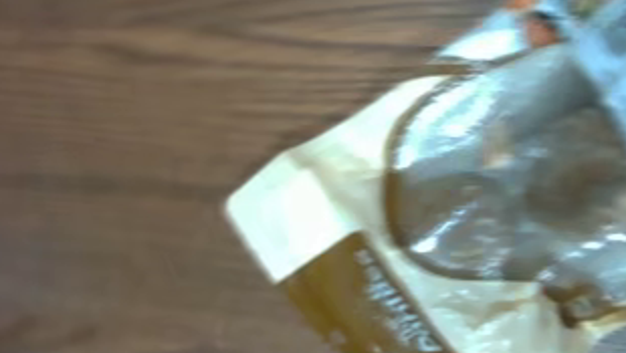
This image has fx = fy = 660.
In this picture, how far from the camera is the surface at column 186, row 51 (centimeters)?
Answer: 30.5 cm
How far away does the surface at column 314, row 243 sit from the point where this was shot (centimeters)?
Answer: 27.0 cm
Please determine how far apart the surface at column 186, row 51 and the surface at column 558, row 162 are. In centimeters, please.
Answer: 17.1 cm
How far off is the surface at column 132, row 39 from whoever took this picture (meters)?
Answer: 0.316 m
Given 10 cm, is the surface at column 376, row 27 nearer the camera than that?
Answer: no
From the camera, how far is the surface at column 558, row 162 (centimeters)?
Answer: 22.5 cm
